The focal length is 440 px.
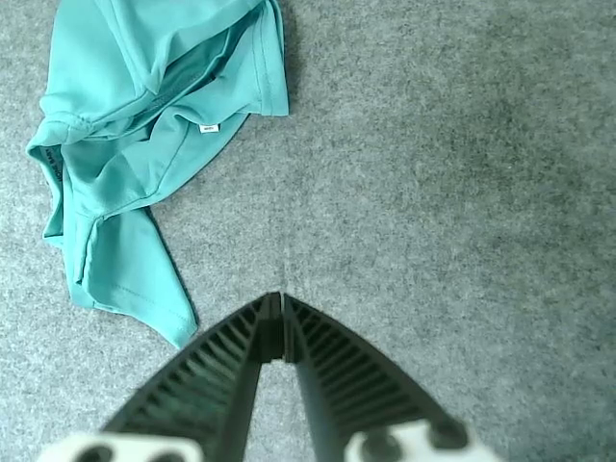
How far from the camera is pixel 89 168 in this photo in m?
0.23

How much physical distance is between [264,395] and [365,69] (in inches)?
7.31

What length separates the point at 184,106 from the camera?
0.768ft

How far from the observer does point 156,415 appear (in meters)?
0.09

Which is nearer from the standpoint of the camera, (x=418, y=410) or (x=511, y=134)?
(x=418, y=410)

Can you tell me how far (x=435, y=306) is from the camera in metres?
0.23

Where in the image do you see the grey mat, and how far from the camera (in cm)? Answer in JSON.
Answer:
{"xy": [433, 192], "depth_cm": 23.1}

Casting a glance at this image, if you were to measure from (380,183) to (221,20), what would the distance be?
4.51 inches

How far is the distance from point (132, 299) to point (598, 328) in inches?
9.80

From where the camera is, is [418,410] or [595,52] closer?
[418,410]

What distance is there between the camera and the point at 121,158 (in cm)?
23.9

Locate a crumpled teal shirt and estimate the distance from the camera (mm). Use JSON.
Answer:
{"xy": [145, 107], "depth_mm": 226}

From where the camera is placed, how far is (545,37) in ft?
0.72

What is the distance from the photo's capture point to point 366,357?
0.343ft

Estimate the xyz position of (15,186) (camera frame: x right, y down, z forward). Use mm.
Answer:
(-173, -25, 268)

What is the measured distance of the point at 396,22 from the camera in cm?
22.8

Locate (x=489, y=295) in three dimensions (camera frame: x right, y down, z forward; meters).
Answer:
(0.099, 0.036, 0.230)

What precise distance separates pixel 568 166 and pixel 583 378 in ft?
0.36
